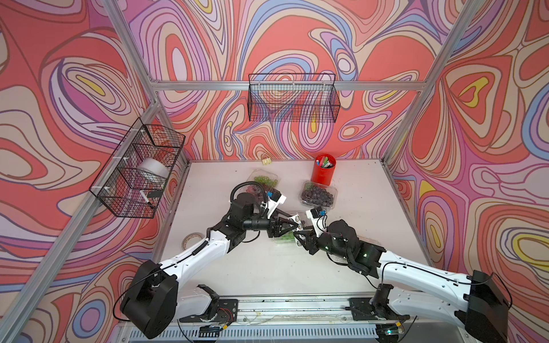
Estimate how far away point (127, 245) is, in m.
0.792
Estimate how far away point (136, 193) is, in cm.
75.9
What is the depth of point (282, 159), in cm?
126.8
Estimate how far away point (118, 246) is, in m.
0.747
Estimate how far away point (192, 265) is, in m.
0.472
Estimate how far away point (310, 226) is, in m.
0.736
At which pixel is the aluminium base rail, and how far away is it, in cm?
(311, 309), 76.5 cm
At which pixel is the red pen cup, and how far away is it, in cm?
(324, 165), 106.9 cm
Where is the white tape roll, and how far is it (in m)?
(153, 166), 0.750 m
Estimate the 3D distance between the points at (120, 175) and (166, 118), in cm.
42.6
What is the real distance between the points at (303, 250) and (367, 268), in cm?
36.6
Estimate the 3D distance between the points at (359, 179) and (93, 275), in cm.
116.9
